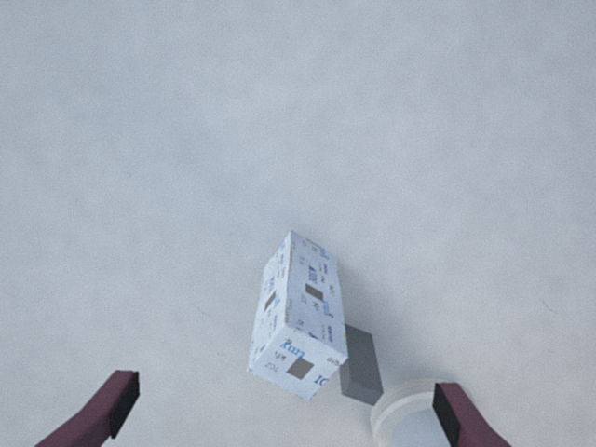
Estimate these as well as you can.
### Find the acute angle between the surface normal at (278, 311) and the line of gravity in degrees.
about 90 degrees

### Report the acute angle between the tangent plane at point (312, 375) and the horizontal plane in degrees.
about 0 degrees

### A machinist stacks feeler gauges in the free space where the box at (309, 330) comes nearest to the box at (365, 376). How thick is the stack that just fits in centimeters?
about 3.9 cm

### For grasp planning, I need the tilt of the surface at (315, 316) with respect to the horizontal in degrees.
about 90 degrees

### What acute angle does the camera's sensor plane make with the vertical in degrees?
about 65 degrees

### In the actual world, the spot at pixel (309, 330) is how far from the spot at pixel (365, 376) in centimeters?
about 9.7 cm

